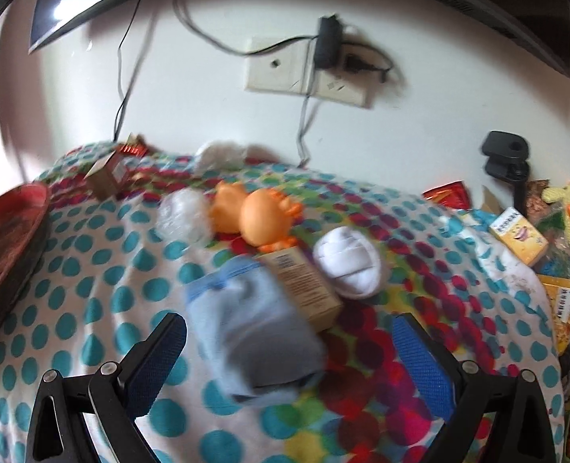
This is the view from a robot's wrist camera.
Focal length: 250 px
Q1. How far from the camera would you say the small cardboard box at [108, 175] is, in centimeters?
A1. It's roughly 24.7 centimeters from the lens.

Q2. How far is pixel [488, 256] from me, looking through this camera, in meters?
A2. Roughly 0.222 meters.

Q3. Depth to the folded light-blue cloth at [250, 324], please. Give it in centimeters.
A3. 12.1 centimeters.

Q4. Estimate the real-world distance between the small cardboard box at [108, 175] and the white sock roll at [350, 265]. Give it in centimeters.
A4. The distance is about 29.6 centimeters.

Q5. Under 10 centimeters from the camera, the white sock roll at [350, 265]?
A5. No.

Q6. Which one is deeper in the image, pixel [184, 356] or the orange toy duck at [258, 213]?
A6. Looks like the orange toy duck at [258, 213].

